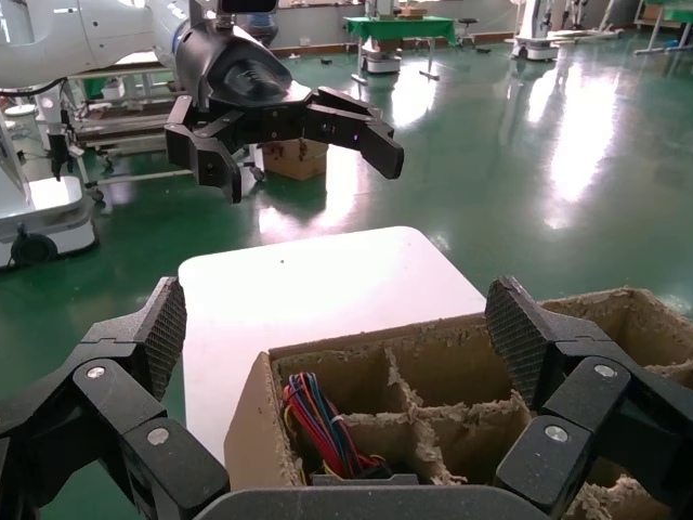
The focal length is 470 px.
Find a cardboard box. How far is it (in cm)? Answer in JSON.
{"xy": [293, 157], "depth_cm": 324.1}
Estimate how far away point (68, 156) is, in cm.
220.1
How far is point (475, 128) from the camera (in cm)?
406.0
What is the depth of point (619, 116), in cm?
419.3
